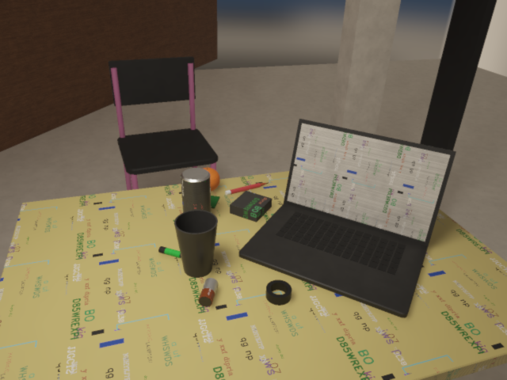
depth check: the cup at (196, 244) vs the laptop at (355, 214), which is farther
Tell me briefly. Probably the laptop.
depth check: the can at (196, 189) vs the battery at (208, 292), which is farther
Tell me briefly. Probably the can.
depth check: the point at (458, 203) vs the point at (490, 149), which is farther
Tell me briefly. Probably the point at (490, 149).
